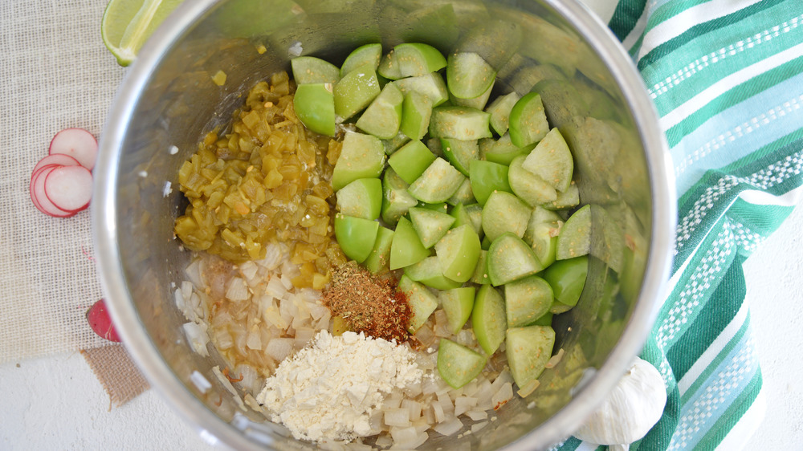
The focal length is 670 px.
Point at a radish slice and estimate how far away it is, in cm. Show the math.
Location: (42, 197)
Edge pixels: (37, 171), (56, 217)
Span in pixels = sqrt((56 - 37)**2 + (217 - 171)**2) = 50 px
Physical span ~ 2.6 cm
Depth = focal length * physical span / span in pixels = 670 * 2.6 / 50 = 34.8 cm
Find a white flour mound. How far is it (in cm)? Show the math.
Location: (337, 384)
Edge pixels: (270, 410), (414, 355)
Span in pixels = sqrt((414 - 270)**2 + (410 - 355)**2) = 154 px
Physical span ~ 7.3 cm
Depth = focal length * physical span / span in pixels = 670 * 7.3 / 154 = 31.8 cm
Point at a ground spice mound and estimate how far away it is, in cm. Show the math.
Location: (368, 303)
Edge pixels: (332, 278), (409, 334)
Span in pixels = sqrt((409 - 332)**2 + (334 - 278)**2) = 95 px
Physical span ~ 4.7 cm
Depth = focal length * physical span / span in pixels = 670 * 4.7 / 95 = 33.1 cm
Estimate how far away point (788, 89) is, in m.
0.352
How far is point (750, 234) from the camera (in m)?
0.358
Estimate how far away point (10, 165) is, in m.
0.369
